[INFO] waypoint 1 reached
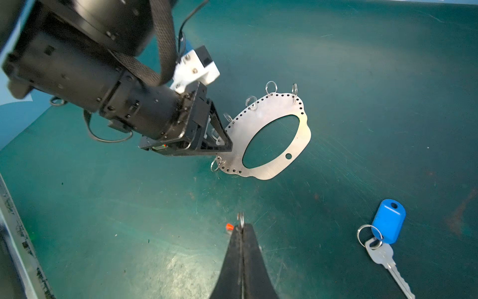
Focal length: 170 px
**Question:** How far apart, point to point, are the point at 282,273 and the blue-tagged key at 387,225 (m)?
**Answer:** 0.124

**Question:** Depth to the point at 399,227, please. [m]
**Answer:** 0.178

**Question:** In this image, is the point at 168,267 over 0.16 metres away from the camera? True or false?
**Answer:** True.

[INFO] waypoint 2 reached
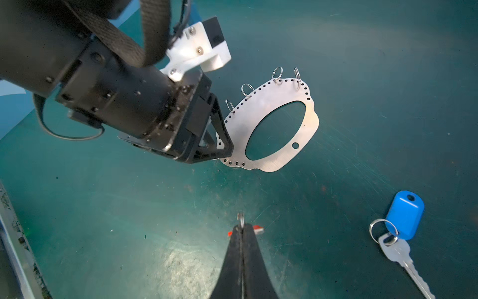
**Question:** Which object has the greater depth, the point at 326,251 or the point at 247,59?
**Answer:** point at 247,59

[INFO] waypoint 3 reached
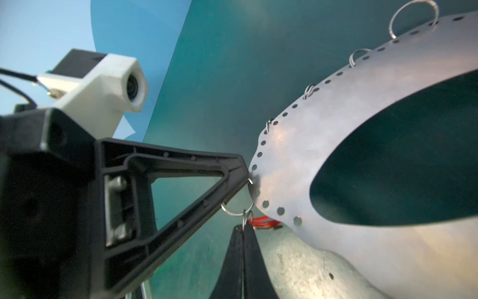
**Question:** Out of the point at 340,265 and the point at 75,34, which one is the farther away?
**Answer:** point at 75,34

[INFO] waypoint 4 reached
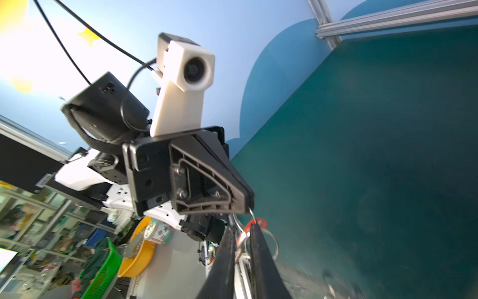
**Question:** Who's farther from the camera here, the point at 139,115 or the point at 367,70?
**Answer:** point at 367,70

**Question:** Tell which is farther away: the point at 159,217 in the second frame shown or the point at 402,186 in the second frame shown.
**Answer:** point at 159,217 in the second frame shown

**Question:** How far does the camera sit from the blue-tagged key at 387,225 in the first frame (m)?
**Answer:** 0.181

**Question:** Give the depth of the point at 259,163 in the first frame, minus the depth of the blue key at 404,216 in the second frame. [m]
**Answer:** 0.086

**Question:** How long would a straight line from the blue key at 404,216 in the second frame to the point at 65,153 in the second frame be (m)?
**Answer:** 0.529

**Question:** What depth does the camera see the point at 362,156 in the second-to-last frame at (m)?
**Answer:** 0.119

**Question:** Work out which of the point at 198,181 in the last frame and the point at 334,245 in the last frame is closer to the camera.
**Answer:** point at 198,181 in the last frame

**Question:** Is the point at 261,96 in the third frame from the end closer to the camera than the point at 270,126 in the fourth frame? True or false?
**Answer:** True.

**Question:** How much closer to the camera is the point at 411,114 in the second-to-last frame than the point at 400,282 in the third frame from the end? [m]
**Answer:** 0.046

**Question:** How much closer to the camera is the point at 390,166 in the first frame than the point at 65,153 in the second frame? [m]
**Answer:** 0.113

